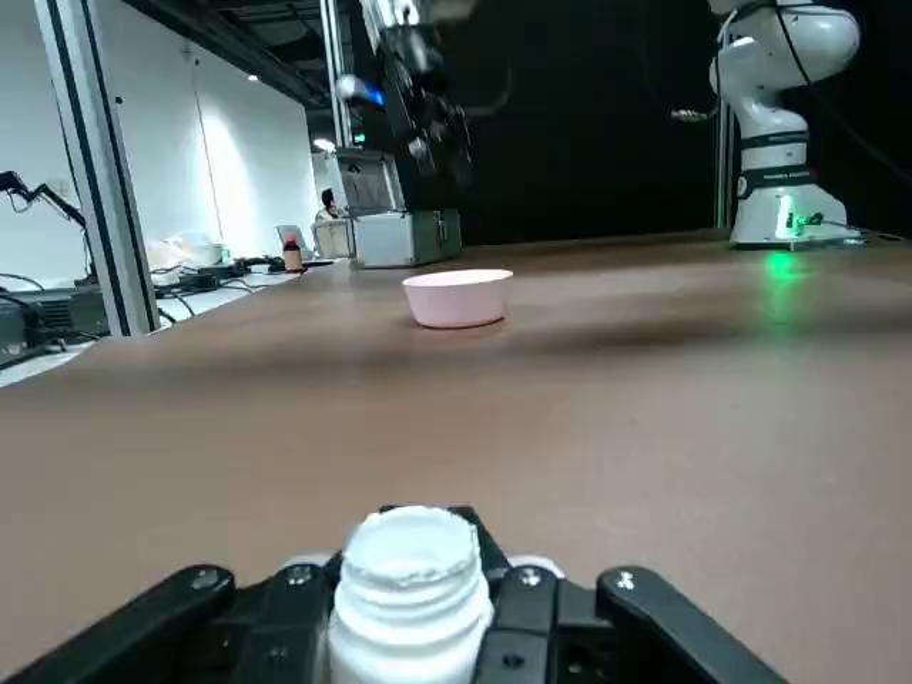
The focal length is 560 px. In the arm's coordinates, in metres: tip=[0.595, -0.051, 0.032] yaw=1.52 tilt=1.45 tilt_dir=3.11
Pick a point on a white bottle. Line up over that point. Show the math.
White bottle: at (411, 599)
Spot straight below the gripper: (441, 623)
Gap right in the image ≈ 0.004 m
Gap up in the image ≈ -0.055 m, ignoring height (the point only appears above the landing spot because of the viewpoint)
Image right, in the arm's axes = (cos(yaw), sin(yaw)) = (cos(1.52), sin(1.52)) = (0.051, 0.999)
Image up, in the arm's axes = (-sin(yaw), cos(yaw)) = (-0.999, 0.051)
Move = gap right * image right + gap up * image up = 0.004 * (0.051, 0.999) + (-0.055) * (-0.999, 0.051) = (0.055, 0.001) m
Target = tip + move = (0.595, -0.051) + (0.055, 0.001) = (0.650, -0.050) m
Length of the move = sqrt(0.055^2 + 0.001^2) = 0.055 m
Already lined up (within 0.02 m)? 0.055 >= 0.02, so no
